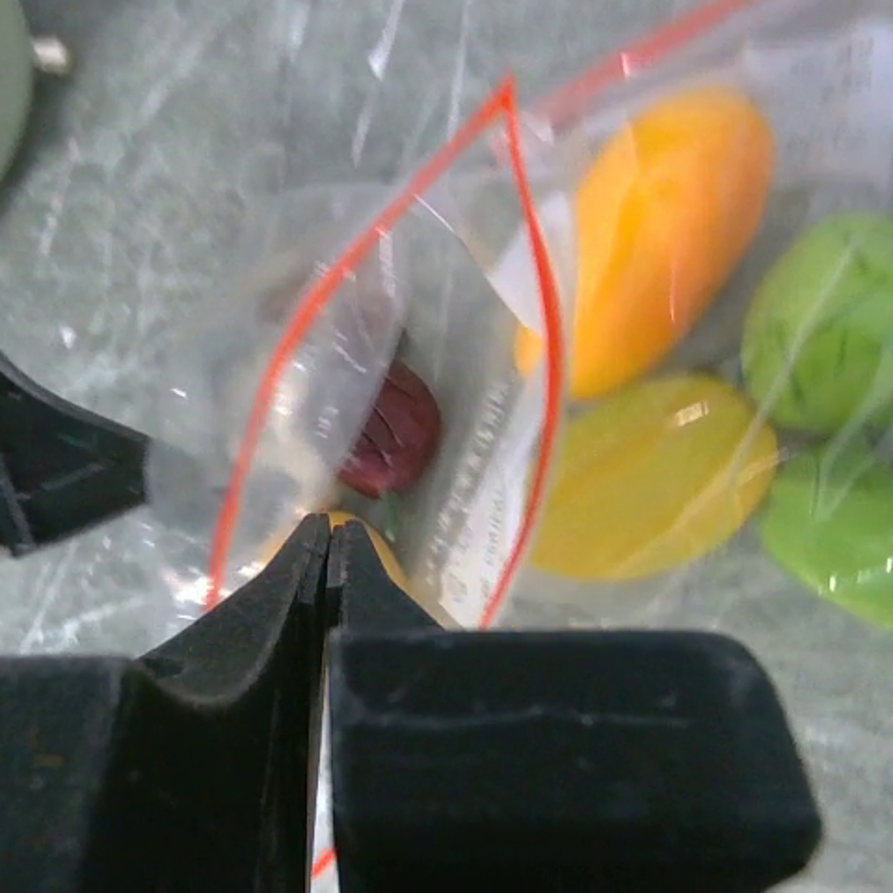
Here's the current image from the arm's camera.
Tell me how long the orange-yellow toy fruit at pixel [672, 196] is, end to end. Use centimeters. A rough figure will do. 11 centimeters
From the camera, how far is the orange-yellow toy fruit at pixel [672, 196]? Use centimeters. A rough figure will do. 23 centimeters
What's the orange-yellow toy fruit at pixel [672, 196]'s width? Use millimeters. 58 millimeters
